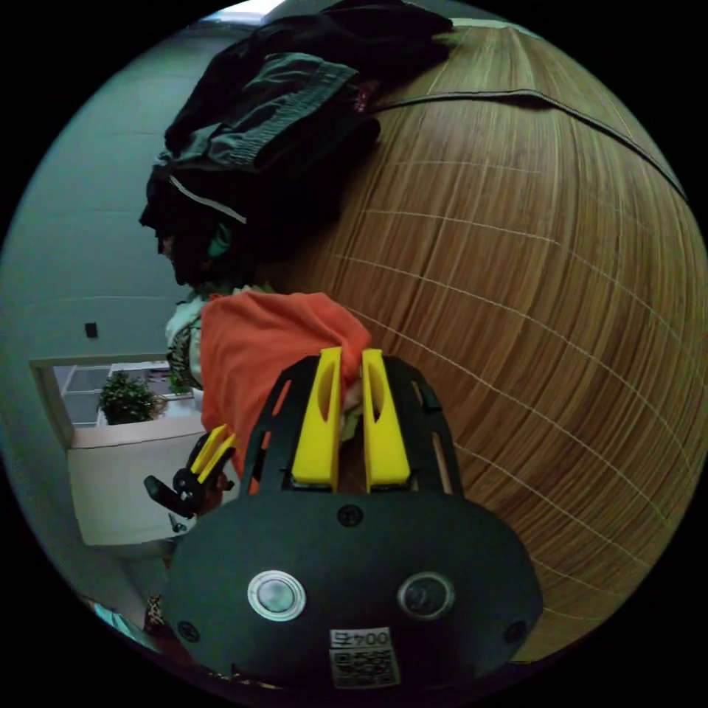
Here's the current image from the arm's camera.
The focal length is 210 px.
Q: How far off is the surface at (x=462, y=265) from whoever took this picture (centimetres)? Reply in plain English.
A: The camera is 19.6 cm from the surface at (x=462, y=265).
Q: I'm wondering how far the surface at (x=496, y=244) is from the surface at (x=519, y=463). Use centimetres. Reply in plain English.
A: Estimated: 23.5 cm.
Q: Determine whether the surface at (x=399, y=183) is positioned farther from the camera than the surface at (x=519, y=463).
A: Yes
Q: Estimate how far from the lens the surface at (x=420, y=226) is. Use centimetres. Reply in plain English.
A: Close to 22.3 cm.
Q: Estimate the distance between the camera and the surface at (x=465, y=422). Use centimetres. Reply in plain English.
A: The camera is 20.5 cm from the surface at (x=465, y=422).
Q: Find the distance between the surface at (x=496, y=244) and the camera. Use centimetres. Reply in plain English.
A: Estimated at 16.6 cm.
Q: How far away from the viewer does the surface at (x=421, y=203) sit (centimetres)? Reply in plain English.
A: Maybe 21.6 cm.
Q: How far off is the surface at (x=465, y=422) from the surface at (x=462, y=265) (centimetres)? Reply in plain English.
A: Around 17.4 cm.
